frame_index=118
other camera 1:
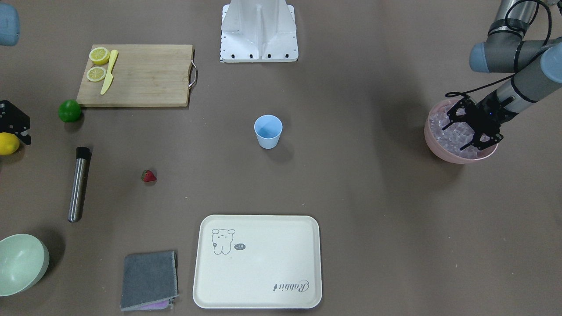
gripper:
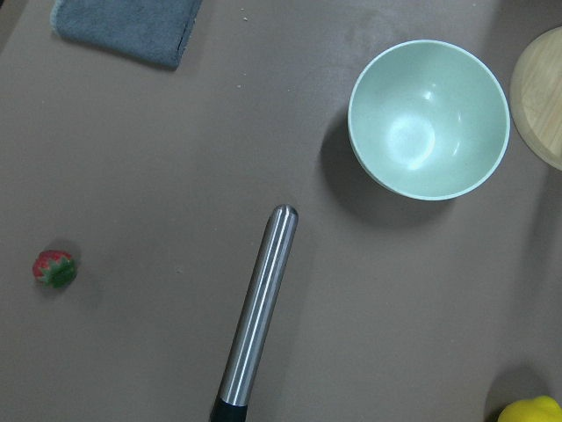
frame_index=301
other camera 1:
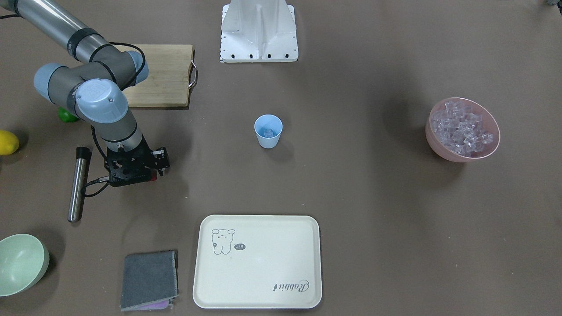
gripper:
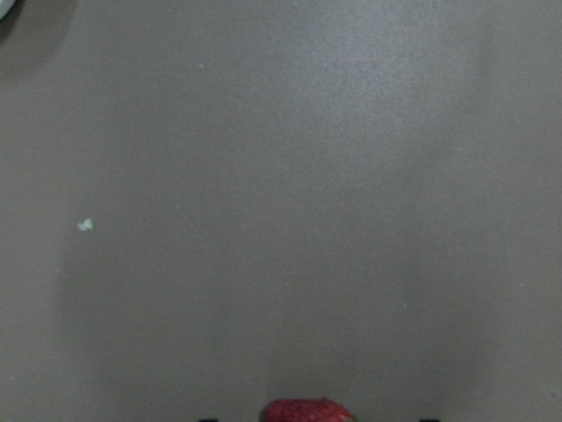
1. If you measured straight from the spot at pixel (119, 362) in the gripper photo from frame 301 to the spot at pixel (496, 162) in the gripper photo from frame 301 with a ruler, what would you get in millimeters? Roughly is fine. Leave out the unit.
178
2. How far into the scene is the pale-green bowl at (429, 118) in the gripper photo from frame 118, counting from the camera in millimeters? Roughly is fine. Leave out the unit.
375
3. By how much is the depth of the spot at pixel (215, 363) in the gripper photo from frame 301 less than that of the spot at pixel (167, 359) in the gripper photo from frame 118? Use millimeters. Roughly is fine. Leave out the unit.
195
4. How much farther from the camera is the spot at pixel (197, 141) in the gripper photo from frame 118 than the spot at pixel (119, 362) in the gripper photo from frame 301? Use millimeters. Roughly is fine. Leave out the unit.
217
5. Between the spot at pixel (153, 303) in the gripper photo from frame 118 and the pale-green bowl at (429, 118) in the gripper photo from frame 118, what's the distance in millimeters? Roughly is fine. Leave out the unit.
301
